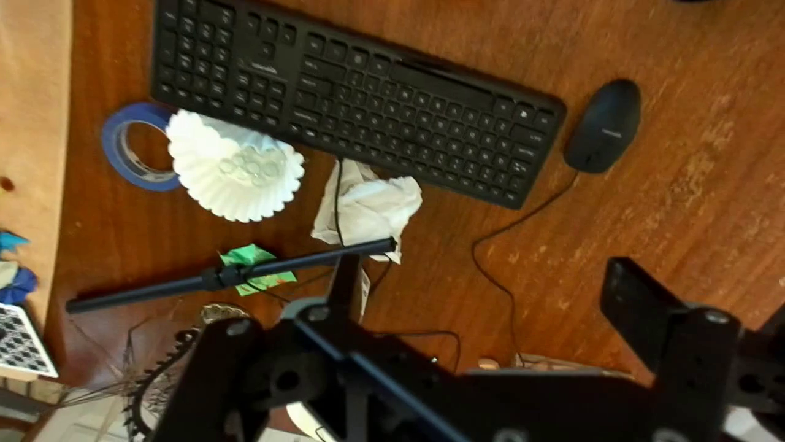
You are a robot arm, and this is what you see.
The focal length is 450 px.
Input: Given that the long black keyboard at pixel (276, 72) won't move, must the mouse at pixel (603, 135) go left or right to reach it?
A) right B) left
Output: B
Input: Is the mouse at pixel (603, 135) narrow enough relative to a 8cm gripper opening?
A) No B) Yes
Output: B
